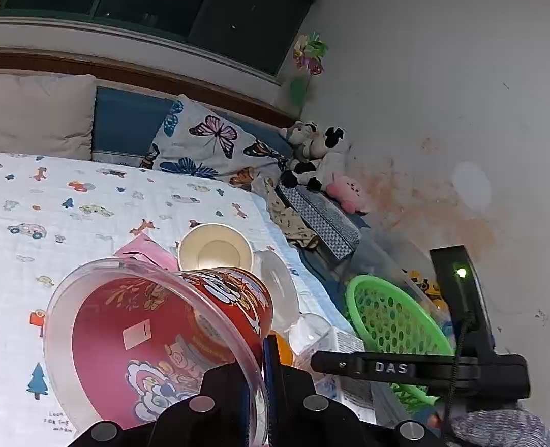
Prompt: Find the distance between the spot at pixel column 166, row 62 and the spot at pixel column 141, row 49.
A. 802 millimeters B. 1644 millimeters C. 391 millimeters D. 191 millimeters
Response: D

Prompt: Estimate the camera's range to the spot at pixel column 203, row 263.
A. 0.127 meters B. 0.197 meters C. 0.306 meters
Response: C

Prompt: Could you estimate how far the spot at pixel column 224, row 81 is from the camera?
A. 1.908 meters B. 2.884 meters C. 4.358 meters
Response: A

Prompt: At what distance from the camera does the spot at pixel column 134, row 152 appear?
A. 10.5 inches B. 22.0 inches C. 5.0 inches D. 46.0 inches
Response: D

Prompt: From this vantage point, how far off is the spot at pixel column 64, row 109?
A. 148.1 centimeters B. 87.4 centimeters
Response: B

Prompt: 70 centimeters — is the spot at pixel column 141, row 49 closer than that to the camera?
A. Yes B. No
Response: B

